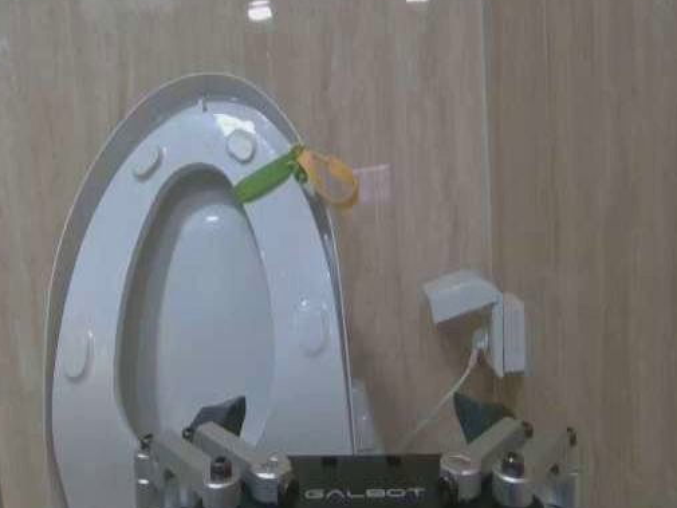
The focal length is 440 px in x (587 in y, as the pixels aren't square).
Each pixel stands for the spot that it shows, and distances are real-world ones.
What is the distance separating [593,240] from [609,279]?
0.050m

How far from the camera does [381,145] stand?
32.57 inches

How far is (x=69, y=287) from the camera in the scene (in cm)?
56.0

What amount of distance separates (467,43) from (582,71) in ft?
0.947

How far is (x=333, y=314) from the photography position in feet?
1.531

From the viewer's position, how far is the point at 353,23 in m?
0.835

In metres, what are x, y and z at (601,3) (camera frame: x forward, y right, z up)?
(0.524, 0.313, 0.224)

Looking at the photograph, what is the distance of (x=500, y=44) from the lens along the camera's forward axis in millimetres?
811

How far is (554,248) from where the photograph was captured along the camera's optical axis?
0.663 meters

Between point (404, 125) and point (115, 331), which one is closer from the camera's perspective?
point (115, 331)

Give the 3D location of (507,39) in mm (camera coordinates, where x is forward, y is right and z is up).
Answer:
(792, 304, 289)

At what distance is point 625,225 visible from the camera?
1.599 feet

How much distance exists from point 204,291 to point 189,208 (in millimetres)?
88

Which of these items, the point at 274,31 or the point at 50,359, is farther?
the point at 274,31

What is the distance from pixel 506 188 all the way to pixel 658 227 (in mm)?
377

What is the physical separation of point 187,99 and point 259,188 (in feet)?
0.594

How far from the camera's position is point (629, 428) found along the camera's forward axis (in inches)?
19.20

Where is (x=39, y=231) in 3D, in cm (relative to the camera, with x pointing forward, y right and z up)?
(87.0, -60.6, 3.5)

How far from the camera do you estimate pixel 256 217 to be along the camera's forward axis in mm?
541

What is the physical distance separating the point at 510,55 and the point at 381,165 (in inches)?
10.59

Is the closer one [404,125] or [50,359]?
[50,359]
